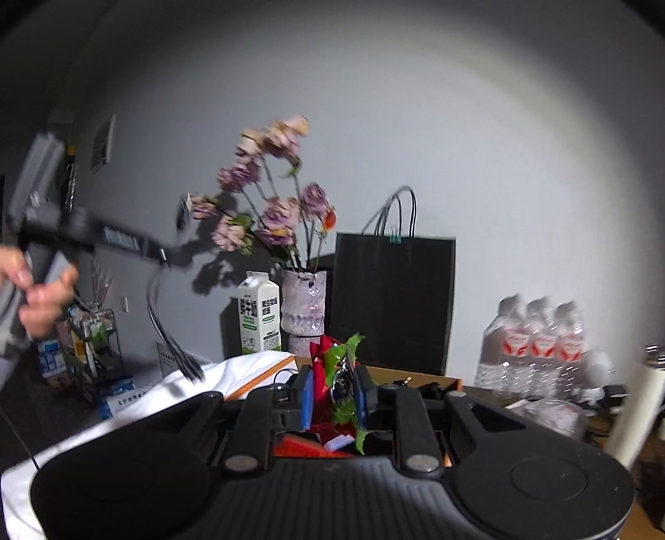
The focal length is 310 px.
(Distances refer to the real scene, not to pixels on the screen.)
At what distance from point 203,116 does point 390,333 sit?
995 millimetres

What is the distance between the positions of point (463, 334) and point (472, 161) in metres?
0.375

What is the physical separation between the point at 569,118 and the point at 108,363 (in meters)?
2.342

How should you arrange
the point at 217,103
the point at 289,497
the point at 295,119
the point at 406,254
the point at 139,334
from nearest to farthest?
the point at 289,497 → the point at 295,119 → the point at 406,254 → the point at 217,103 → the point at 139,334

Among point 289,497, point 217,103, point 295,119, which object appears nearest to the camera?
point 289,497

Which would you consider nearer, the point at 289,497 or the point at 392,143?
the point at 289,497

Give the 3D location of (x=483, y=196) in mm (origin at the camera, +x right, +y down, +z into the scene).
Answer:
(307, -213, 563)

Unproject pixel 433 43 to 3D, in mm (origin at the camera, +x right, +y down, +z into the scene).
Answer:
(239, -615, 526)

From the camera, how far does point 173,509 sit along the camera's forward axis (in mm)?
39

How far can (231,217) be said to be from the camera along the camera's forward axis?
64.3 centimetres

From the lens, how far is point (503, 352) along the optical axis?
1.817 ft

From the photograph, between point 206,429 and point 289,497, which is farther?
point 206,429

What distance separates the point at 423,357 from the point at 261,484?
56.1cm

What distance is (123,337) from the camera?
1.521 meters

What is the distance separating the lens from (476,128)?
537 mm

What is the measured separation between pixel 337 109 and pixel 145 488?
2.704 feet

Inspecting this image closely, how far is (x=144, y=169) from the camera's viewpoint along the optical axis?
1.162 metres

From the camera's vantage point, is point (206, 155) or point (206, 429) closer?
point (206, 429)

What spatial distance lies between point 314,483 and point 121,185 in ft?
5.941

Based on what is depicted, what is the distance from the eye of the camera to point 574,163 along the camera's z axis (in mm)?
446

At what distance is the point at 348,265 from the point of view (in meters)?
0.632

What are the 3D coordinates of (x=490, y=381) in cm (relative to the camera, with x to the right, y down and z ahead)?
(35.2, 18.4, 62.0)

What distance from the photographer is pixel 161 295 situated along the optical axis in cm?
120.4
